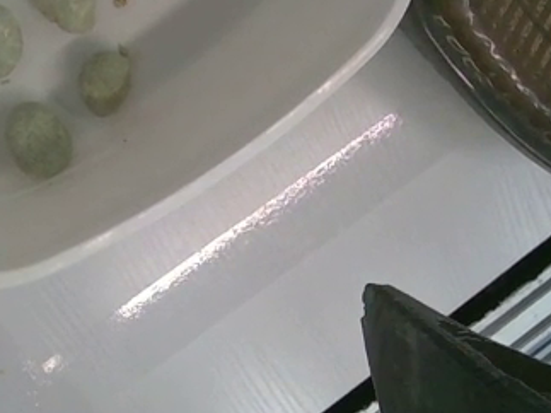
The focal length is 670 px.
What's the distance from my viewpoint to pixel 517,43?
13.8 inches
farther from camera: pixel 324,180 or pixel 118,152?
pixel 324,180
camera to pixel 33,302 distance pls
14.0 inches
